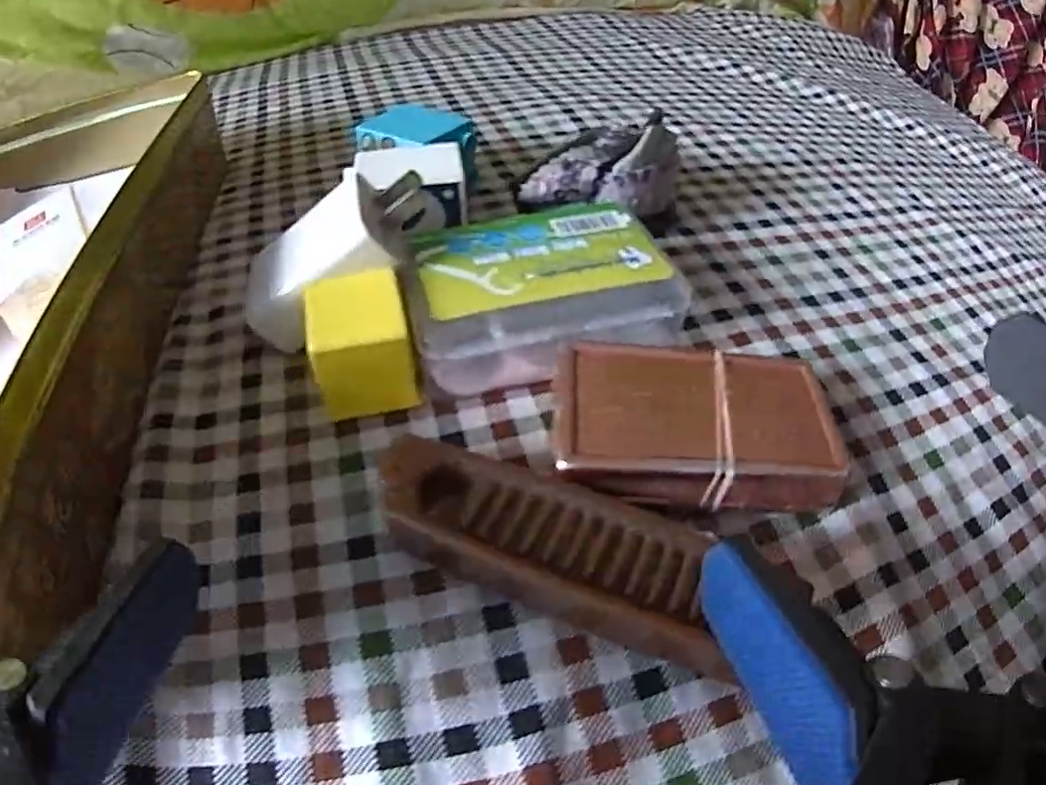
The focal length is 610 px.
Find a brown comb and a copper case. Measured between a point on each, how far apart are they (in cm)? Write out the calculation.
Brown comb: pixel (543, 547), depth ≈ 12.0 cm
Copper case: pixel (697, 427), depth ≈ 13.3 cm
Difference across the image ≈ 4.5 cm
Depth difference = 13.3 − 12.0 = 1.3 cm
Straight-line distance = √(difference across the image² + depth difference²) = √(4.5² + 1.3²) = 4.7 cm
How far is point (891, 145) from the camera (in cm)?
28.8
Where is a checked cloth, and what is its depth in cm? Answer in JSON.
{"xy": [911, 248], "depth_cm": 20.9}
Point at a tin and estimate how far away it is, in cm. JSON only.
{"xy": [86, 407], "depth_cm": 13.6}
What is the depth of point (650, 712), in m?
0.104
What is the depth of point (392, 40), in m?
0.430
